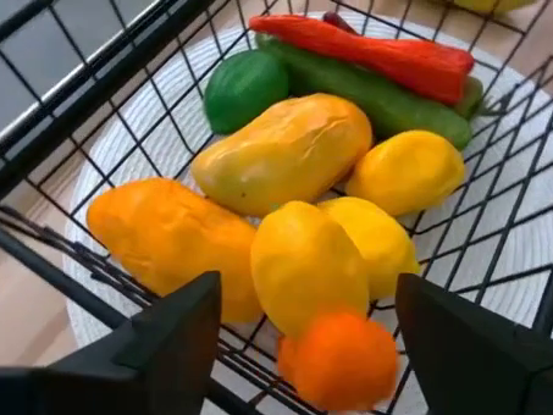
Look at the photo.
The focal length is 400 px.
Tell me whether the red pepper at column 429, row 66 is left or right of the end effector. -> right
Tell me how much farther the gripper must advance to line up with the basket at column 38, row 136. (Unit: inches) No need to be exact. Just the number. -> 7
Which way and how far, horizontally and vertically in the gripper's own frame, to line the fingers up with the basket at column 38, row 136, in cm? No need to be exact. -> 17 to the left, then 2 up
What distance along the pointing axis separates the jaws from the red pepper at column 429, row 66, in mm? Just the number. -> 161
